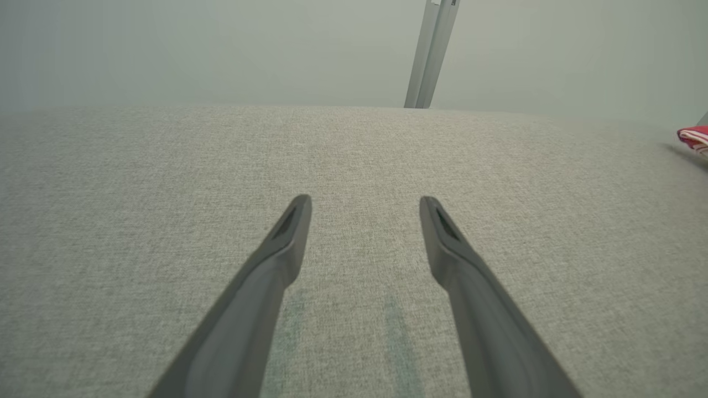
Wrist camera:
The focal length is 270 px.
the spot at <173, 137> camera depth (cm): 23.8
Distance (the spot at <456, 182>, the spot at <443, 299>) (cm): 10.7
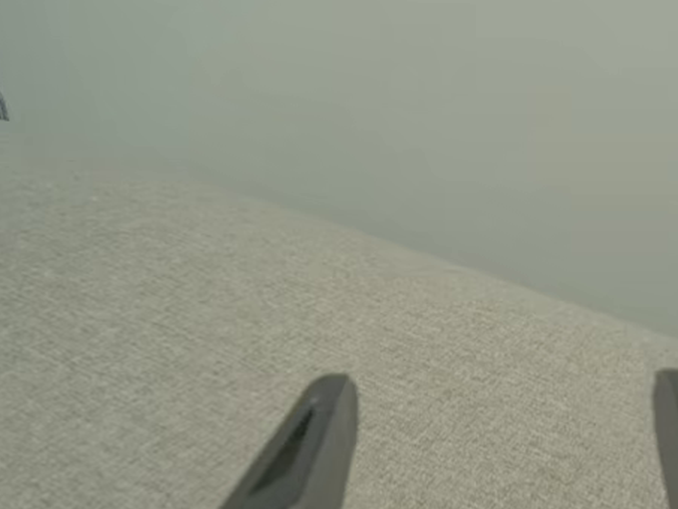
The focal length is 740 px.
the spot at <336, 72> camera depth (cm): 70.0
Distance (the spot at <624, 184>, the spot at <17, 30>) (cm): 75.6
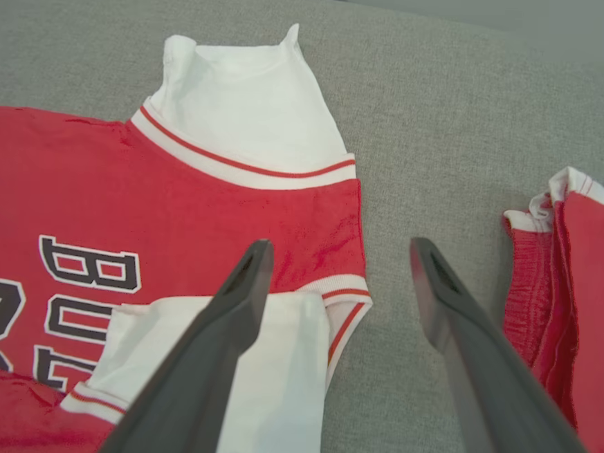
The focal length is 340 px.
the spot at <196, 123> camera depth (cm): 24.7
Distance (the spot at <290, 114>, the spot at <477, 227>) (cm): 15.4
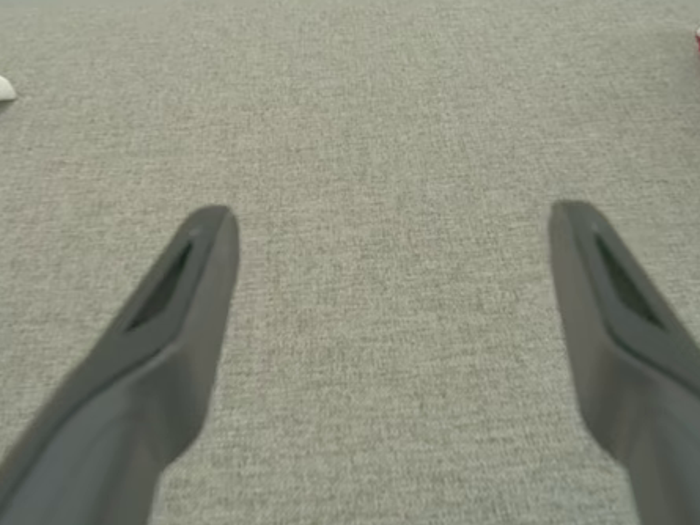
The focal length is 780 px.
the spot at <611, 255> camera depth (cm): 9.4
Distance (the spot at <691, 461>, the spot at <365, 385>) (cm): 13.6
